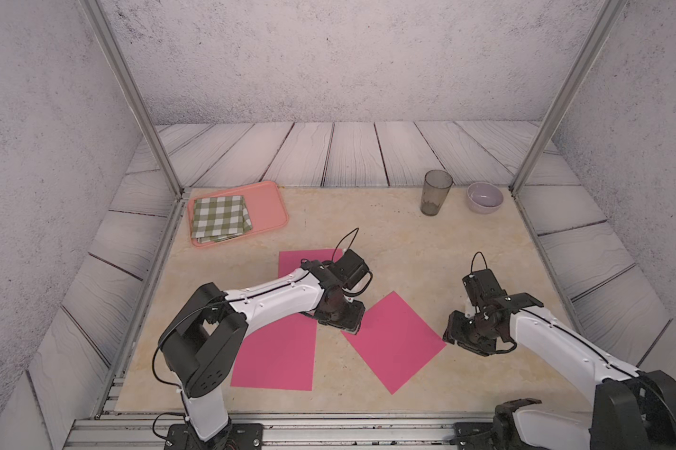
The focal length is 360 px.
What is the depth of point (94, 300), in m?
0.840
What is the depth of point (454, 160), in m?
1.194
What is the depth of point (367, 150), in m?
1.167
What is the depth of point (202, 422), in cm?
59.0
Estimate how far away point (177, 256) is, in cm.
107.0
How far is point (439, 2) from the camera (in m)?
0.841
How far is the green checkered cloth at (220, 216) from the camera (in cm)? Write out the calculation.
Opposite edges: (193, 222), (247, 211)
True span ≈ 17.3 cm
Apparent span = √((247 − 193)² + (222 − 211)²) = 55 px
Depth = focal length × true span / apparent span = 360 × 17.3 / 55 = 113.2 cm
